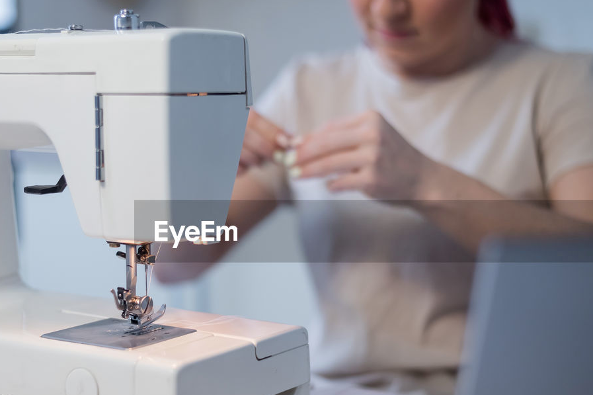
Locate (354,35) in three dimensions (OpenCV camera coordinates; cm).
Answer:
(19, -54, 282)

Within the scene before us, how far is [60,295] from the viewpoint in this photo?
0.90 metres

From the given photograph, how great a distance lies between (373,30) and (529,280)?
1064 mm

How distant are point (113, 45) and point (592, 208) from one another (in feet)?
2.80

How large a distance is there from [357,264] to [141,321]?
75cm

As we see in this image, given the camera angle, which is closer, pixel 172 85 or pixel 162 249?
pixel 172 85

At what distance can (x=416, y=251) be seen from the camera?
56.9 inches

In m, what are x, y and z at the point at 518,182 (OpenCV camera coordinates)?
(0.37, -0.02, 1.42)

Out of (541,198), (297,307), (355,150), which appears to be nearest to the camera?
(355,150)

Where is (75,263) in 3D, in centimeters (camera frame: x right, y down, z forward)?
(-62, 18, 231)

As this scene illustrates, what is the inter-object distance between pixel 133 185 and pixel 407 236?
828 millimetres

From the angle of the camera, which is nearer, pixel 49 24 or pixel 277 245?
pixel 49 24

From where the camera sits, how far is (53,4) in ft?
8.28

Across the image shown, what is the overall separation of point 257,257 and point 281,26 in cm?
81

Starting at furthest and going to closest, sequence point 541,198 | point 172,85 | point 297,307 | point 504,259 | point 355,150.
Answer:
point 297,307 → point 541,198 → point 355,150 → point 172,85 → point 504,259

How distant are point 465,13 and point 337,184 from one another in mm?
468

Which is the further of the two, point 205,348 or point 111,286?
point 111,286

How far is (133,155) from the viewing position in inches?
27.7

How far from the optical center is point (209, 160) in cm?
72

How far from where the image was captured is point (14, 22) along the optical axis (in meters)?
2.36

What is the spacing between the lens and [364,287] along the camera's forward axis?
1.45 metres

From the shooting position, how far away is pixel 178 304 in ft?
8.93

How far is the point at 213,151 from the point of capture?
725 millimetres
